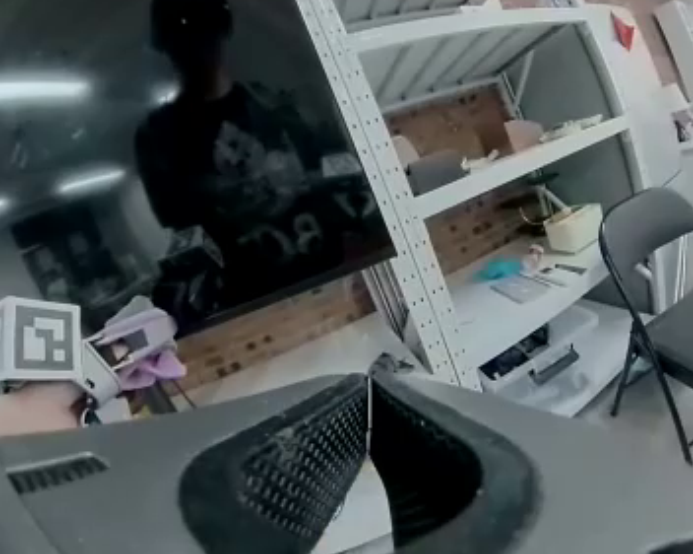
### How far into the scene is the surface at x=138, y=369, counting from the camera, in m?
roughly 0.301 m

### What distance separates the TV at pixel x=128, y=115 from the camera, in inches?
roughly 11.0 in

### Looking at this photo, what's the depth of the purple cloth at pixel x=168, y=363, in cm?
roughly 32.3 cm

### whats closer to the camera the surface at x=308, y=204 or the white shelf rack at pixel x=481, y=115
the surface at x=308, y=204

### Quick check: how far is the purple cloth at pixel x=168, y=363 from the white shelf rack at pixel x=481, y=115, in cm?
roughly 164.0 cm

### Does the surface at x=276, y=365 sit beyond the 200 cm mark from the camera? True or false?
false

